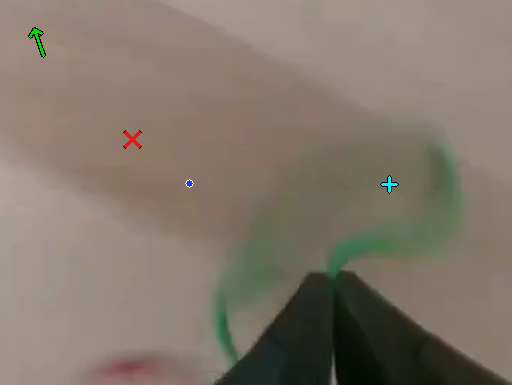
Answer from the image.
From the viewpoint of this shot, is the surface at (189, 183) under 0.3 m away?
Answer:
Yes
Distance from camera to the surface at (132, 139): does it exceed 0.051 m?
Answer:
Yes
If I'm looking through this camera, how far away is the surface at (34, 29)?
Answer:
0.120 m
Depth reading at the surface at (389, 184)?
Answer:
0.122 m
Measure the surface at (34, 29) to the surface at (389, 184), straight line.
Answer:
0.093 m
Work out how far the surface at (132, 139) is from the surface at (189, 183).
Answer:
0.017 m
